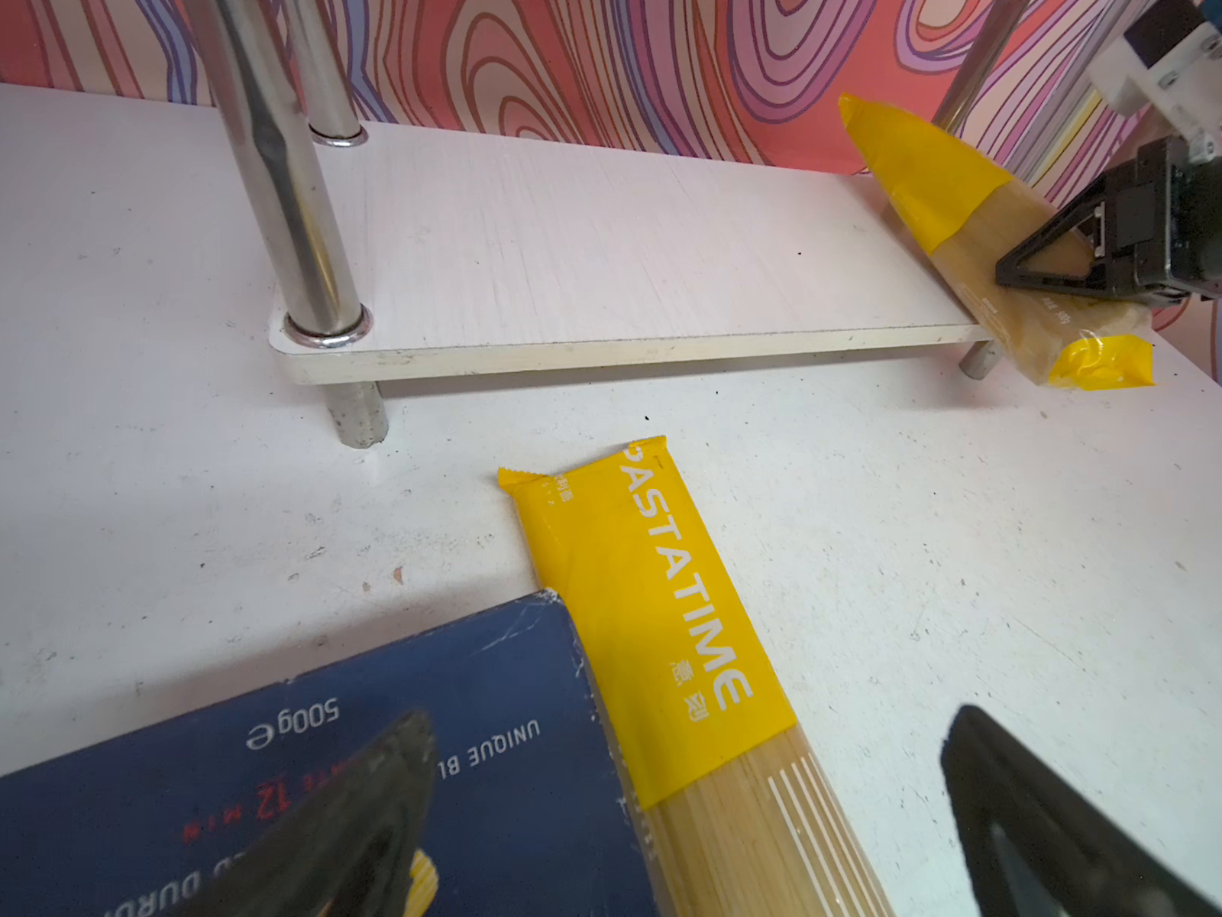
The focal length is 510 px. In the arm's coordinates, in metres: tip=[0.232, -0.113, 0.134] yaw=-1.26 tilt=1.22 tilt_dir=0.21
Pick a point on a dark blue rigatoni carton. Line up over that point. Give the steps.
Dark blue rigatoni carton: at (114, 829)
Going straight down, the gripper lands at: (627, 807)
Gap right in the picture ~ -0.110 m
Gap up in the picture ~ -0.006 m
Picture right, in the arm's axes = (cos(yaw), sin(yaw)) = (cos(-1.26), sin(-1.26)) = (0.306, -0.952)
Picture up, in the arm's axes = (-sin(yaw), cos(yaw)) = (0.952, 0.306)
Move = gap right * picture right + gap up * picture up = -0.110 * (0.306, -0.952) + (-0.006) * (0.952, 0.306) = (-0.039, 0.103) m
New position = tip + move = (0.232, -0.113) + (-0.039, 0.103) = (0.193, -0.010) m
Length of the move = sqrt((-0.039)**2 + 0.103**2) = 0.110 m
Lined up before the move (within 0.02 m)? 0.110 >= 0.02, so no
